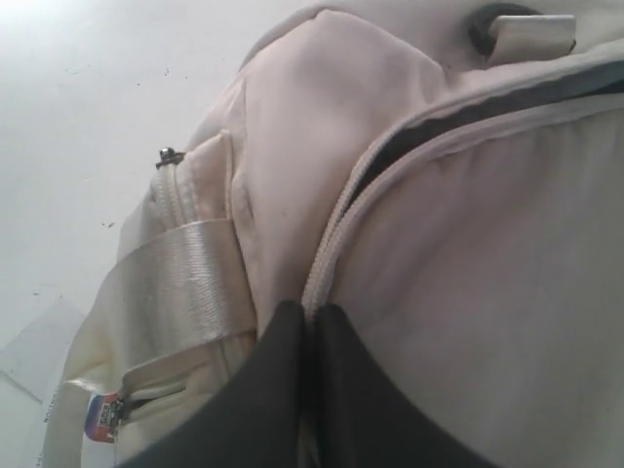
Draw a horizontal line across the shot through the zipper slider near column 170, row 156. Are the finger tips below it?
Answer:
yes
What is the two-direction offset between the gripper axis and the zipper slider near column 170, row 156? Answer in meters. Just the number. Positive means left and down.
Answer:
(0.047, -0.033)
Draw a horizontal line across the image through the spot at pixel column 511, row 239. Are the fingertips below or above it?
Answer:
below
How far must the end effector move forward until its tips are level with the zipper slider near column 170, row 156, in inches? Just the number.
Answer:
2.3
